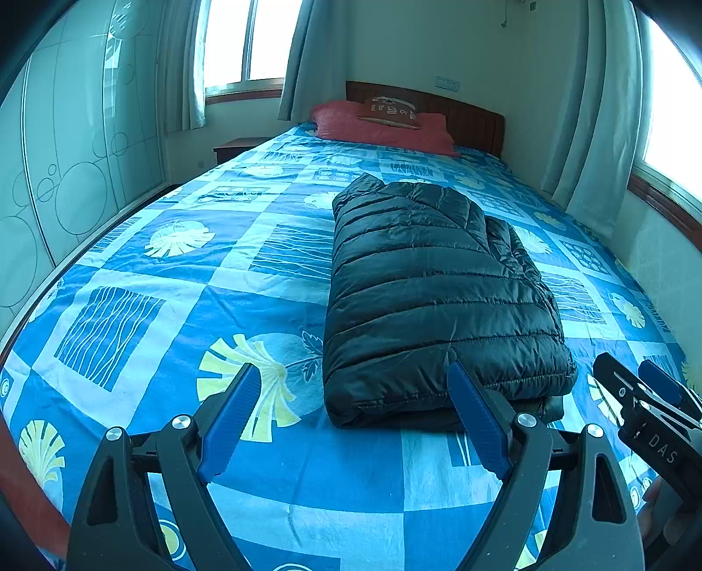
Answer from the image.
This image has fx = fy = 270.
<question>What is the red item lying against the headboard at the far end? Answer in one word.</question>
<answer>Pillow</answer>
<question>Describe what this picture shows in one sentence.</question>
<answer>A folded black quilted jacket lies on a bed with a blue patterned cover in a room with curtained windows, with gripper jaws visible in the foreground.</answer>
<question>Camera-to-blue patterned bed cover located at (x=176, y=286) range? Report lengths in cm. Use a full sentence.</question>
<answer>The blue patterned bed cover located at (x=176, y=286) lies at roughly 29.7cm from the camera.</answer>
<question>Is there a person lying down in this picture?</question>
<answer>No, nobody is lying there.</answer>
